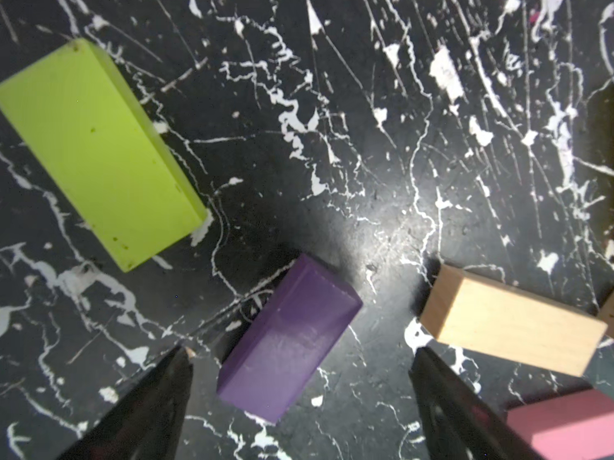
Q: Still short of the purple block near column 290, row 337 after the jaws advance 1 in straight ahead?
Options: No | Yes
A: No
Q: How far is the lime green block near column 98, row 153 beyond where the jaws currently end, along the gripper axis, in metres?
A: 0.019 m.
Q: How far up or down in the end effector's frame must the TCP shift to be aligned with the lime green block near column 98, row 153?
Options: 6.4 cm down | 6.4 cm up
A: 6.4 cm up
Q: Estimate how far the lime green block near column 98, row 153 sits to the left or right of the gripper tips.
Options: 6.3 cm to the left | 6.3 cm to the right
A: 6.3 cm to the left
